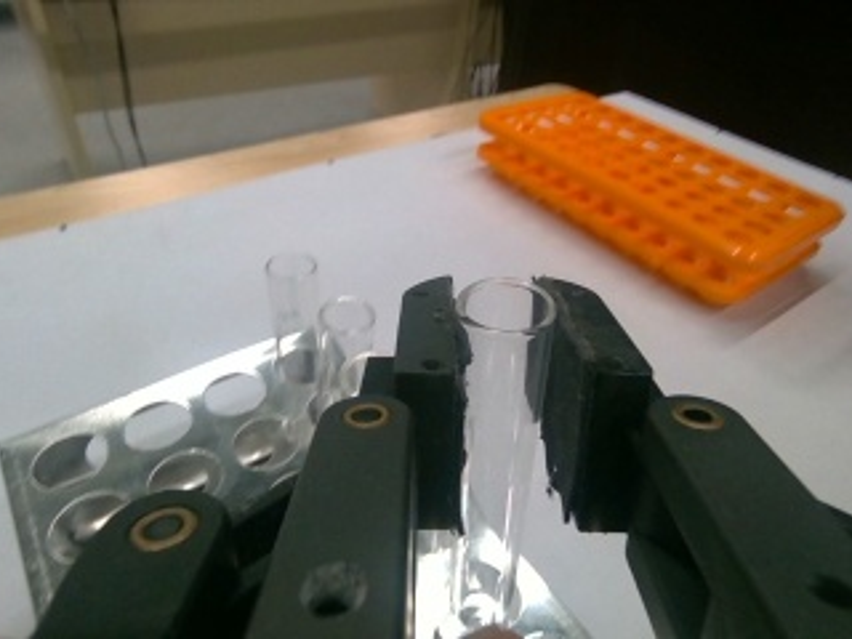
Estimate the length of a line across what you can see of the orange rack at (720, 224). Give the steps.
True size ≈ 24.5 cm
Edge pixels: (481, 118), (798, 264)
Size in pixels = √((798 - 481)² + (264 - 118)²) = 349 px
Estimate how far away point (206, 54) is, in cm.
142.9
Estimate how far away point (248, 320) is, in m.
0.316
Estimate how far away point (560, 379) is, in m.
0.087
